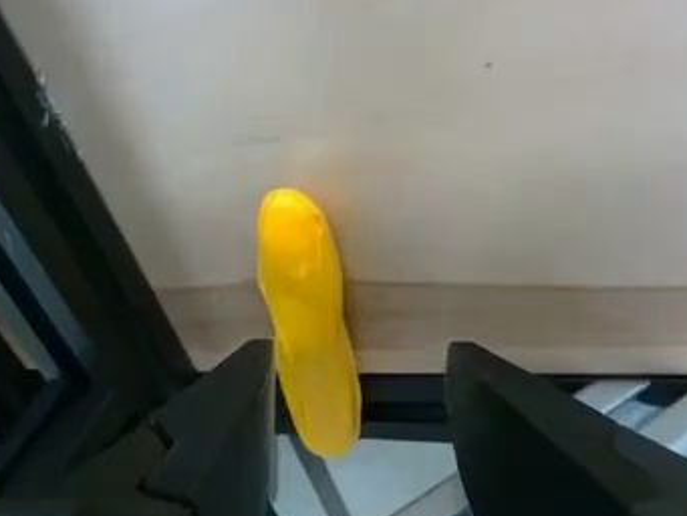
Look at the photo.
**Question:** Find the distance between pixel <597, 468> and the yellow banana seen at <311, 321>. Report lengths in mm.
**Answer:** 64

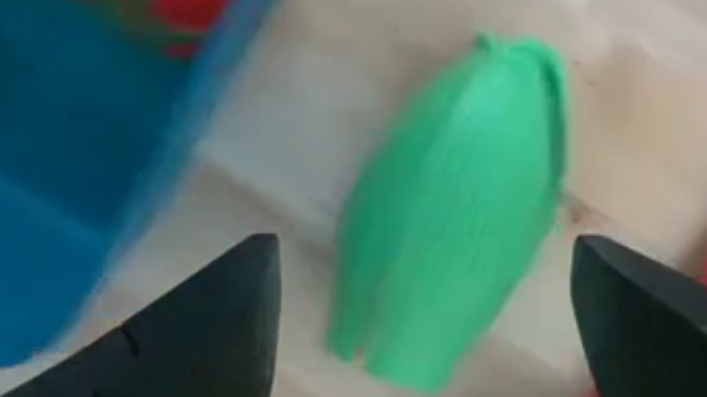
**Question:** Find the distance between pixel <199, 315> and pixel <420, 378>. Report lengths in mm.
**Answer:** 122

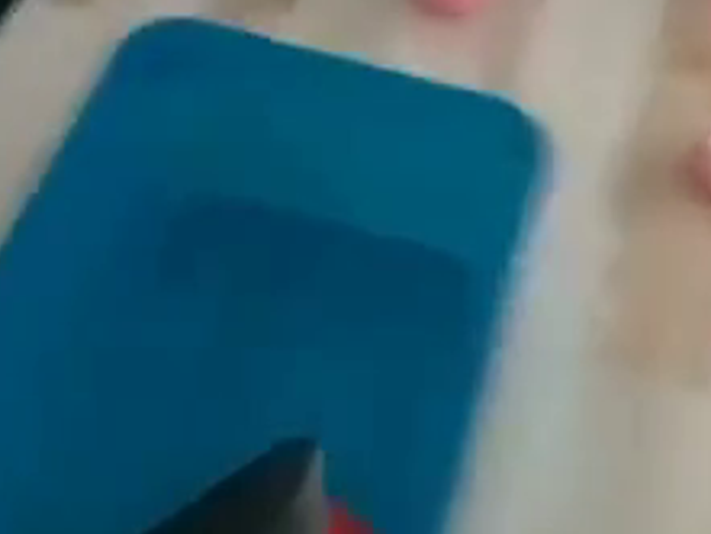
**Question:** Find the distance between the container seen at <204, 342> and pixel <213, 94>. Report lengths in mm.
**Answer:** 74

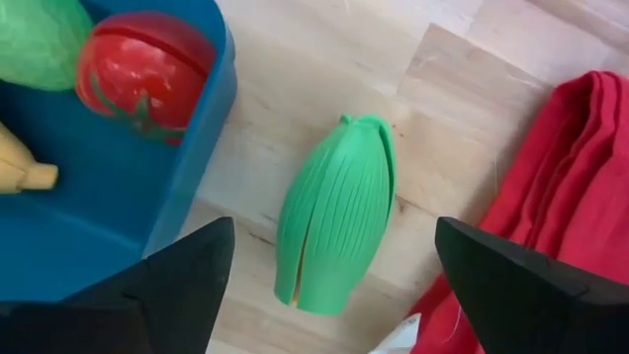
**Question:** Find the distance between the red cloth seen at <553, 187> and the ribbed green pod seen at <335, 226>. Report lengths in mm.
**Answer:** 125

